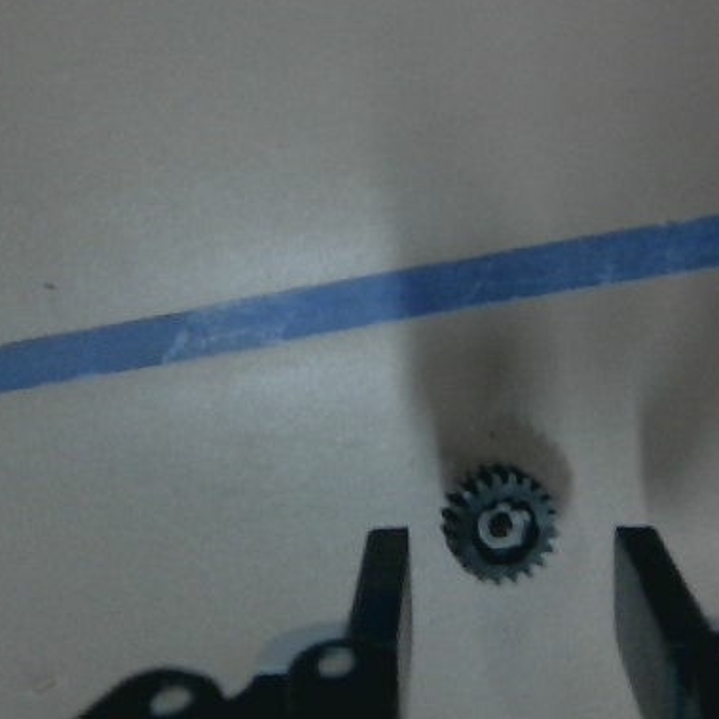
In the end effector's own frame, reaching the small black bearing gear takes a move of 0 centimetres to the left, 0 centimetres up and 2 centimetres forward.
